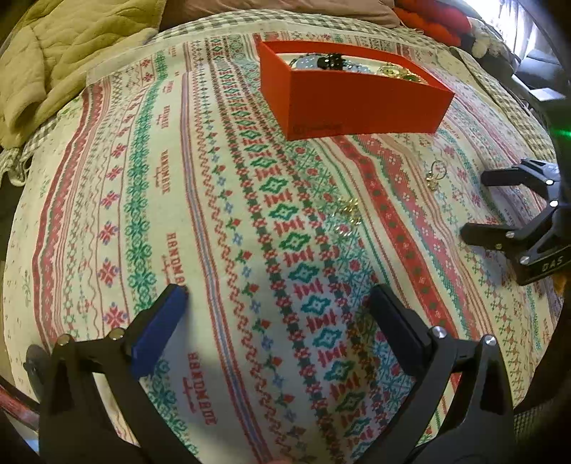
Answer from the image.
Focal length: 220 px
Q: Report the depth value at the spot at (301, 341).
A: 9.0 cm
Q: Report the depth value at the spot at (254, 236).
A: 11.6 cm
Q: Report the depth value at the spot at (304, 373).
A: 8.2 cm
